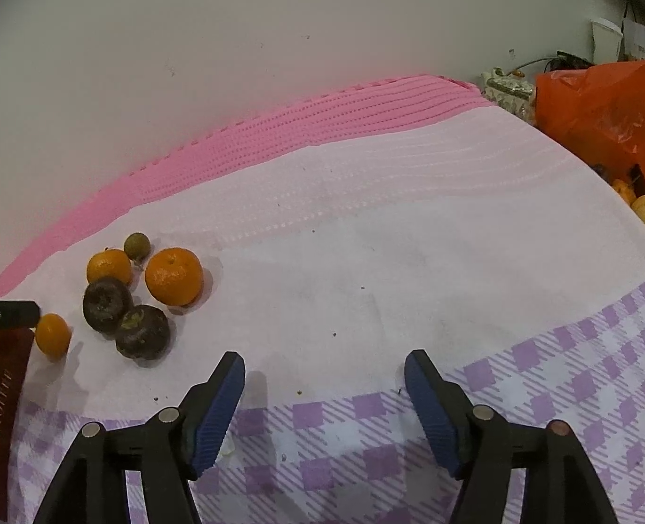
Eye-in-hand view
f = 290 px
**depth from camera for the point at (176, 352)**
The image puts the point at (176, 352) at a depth of 0.15 m.

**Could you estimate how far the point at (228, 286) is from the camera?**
The z-distance from the camera to the point at (228, 286) is 0.17 m.

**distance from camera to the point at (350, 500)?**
The point at (350, 500) appears at a camera distance of 0.08 m.

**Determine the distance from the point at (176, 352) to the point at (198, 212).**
From the point at (176, 352) to the point at (198, 212) it is 0.14 m.

